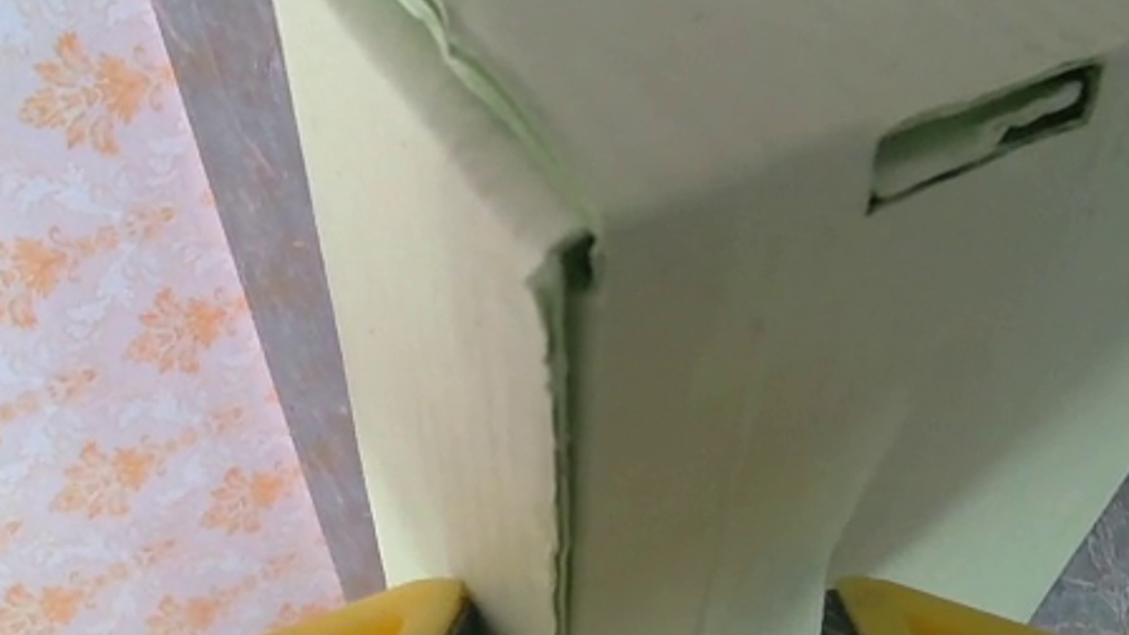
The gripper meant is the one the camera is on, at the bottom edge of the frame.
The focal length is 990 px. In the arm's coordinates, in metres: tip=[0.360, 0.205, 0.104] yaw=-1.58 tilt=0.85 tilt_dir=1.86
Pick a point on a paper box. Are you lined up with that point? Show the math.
Paper box: pixel (807, 177)
Going straight down, the gripper lands at: (661, 621)
Gap right in the image ≈ 0.009 m
Gap up in the image ≈ 0.054 m
Image right, in the arm's axes = (cos(yaw), sin(yaw)) = (cos(-1.58), sin(-1.58)) = (-0.009, -1.000)
Image up, in the arm's axes = (-sin(yaw), cos(yaw)) = (1.000, -0.009)
Move = gap right × image right + gap up × image up = 0.009 × (-0.009, -1.000) + 0.054 × (1.000, -0.009) = (0.054, -0.009) m
New position = tip + move = (0.360, 0.205) + (0.054, -0.009) = (0.414, 0.196) m
Length of the move = √(0.054² + (-0.009)²) = 0.055 m
Lined up (within 0.02 m)? 0.055 ≥ 0.02, so no
